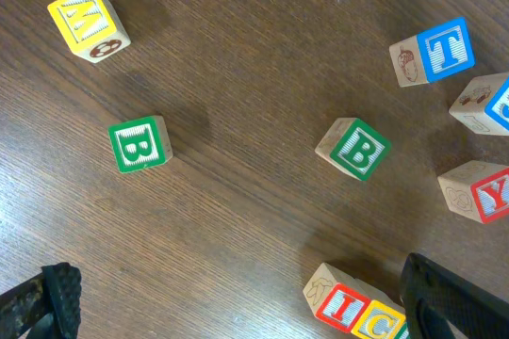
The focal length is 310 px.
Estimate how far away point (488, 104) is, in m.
0.19
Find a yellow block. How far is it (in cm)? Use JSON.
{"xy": [83, 19], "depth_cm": 17.3}
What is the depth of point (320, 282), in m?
0.23
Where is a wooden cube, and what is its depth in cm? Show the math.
Pixel: (479, 185)
Endpoints: (470, 162), (493, 220)
Span in the image = √((493 − 470)² + (220 − 162)²) = 62 px
True span ≈ 4.3 cm
Distance = focal length × true span ÷ span in the image = 310 × 4.3 ÷ 62 = 21.5 cm
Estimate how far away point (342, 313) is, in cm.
21.0
